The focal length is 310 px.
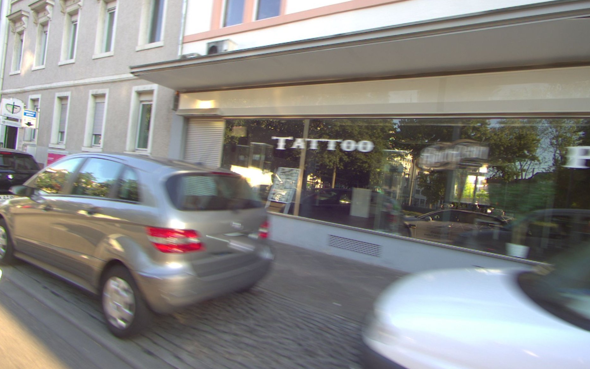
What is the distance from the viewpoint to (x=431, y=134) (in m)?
10.7

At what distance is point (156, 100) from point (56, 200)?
7.39 metres

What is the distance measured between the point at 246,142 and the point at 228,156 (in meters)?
1.37

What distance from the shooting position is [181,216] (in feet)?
8.70

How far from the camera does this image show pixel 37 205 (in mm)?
3573

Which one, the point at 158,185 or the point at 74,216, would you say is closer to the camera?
the point at 158,185

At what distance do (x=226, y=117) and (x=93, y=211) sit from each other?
5.71 meters

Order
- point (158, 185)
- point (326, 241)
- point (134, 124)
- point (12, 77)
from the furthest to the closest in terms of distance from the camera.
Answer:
point (12, 77), point (134, 124), point (326, 241), point (158, 185)

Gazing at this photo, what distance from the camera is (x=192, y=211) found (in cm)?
282

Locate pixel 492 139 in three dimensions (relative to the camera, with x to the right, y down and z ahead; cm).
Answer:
(641, -142, 1023)

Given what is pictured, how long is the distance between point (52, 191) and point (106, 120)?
9034 mm

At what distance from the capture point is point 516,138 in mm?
9764

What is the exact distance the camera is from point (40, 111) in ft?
47.2

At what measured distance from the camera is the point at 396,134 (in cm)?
1148

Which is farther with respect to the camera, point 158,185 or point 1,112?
point 1,112

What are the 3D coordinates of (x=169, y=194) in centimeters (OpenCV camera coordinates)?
(-114, 9, 282)

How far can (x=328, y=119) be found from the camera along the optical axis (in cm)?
680

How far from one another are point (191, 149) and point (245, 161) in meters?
1.67

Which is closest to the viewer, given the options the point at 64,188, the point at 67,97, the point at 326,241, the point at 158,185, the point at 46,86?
the point at 158,185

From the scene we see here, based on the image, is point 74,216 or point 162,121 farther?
point 162,121

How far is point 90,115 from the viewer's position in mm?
12311

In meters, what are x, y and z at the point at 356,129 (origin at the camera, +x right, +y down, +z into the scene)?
(2.25, -1.94, 11.61)

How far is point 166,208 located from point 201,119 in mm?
6977
